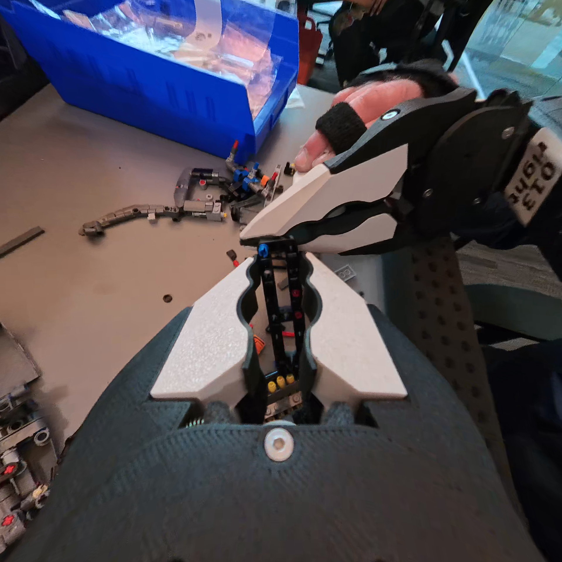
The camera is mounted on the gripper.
| distance from camera to the spot at (22, 206) | 24.9 centimeters |
| farther-by the spot at (526, 433) vs the spot at (311, 222) | 10.1 centimeters |
| the spot at (409, 538) depth estimate | 3.8 centimeters |
| camera depth of the spot at (543, 85) | 270.7 centimeters |
| the spot at (126, 14) z distance from camera | 33.4 centimeters |
| the spot at (26, 372) camera depth | 18.3 centimeters |
